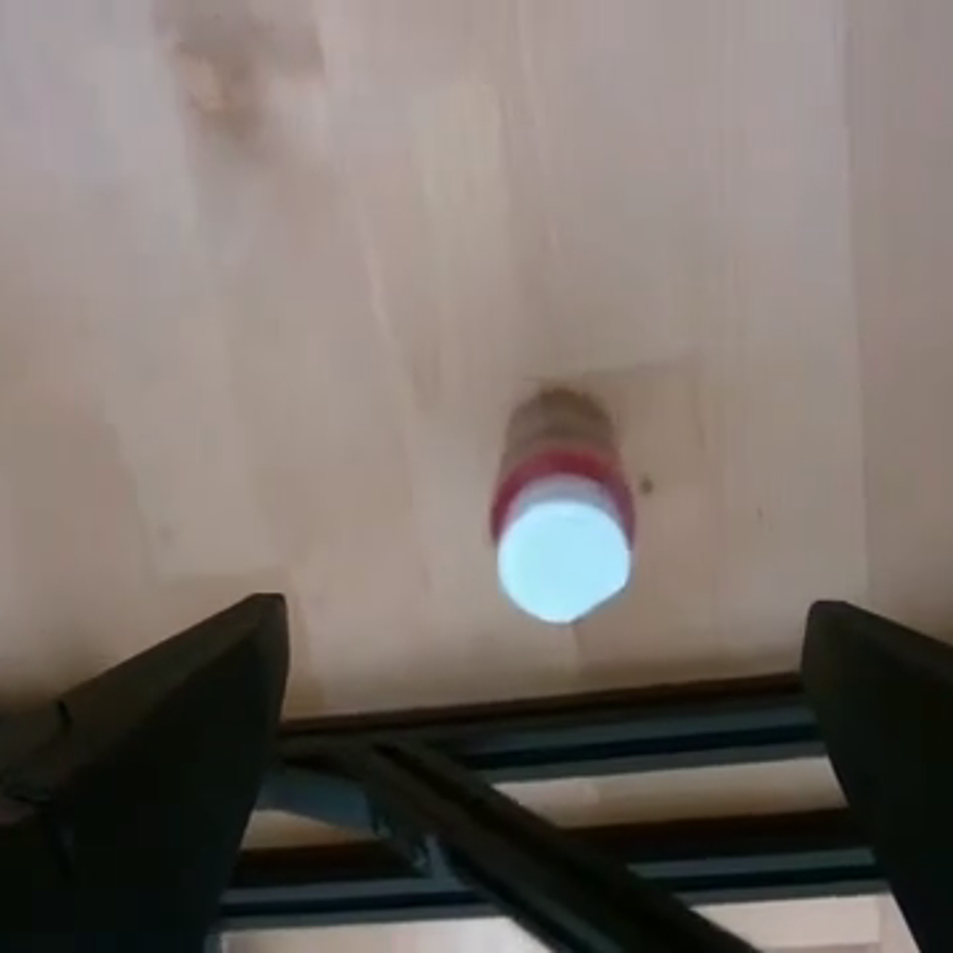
How far should the jaws open to grab the white cap?
Answer: 3 cm
Let me know the depth of the white cap.
a) 17 cm b) 8 cm
Answer: a
